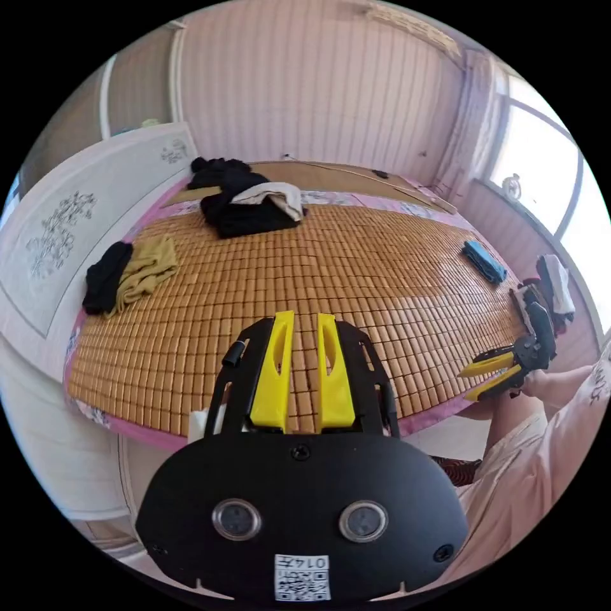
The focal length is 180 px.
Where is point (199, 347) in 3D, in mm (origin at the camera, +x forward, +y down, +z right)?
(329, 74, -228)

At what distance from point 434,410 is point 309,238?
1.935 feet

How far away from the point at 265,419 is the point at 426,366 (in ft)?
1.32

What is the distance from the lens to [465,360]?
1.149 ft

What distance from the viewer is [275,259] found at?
0.49 meters

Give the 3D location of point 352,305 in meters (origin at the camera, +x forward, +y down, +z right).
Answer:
(0.416, -0.015, 0.102)

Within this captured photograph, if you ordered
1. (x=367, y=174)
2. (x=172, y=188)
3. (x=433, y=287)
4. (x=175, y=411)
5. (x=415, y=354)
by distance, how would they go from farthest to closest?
(x=367, y=174) → (x=172, y=188) → (x=433, y=287) → (x=415, y=354) → (x=175, y=411)

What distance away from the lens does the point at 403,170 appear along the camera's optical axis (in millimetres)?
1497

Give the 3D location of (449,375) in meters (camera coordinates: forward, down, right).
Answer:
(0.328, 0.149, 0.330)

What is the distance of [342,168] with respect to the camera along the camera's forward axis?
4.191 ft

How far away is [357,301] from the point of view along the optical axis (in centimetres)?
42.7

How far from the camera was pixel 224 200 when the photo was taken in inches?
21.57

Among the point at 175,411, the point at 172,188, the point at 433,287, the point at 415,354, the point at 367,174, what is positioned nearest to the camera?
the point at 175,411

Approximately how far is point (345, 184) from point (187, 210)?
97.0cm

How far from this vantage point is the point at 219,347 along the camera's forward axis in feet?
1.10

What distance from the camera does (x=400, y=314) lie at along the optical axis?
0.41 meters

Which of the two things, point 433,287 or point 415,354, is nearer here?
point 415,354

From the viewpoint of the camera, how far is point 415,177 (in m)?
1.56

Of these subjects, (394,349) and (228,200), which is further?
(228,200)

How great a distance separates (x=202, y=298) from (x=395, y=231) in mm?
762

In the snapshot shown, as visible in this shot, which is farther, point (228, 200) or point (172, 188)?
point (172, 188)

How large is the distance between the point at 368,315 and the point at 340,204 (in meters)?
0.65

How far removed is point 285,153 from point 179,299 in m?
1.72
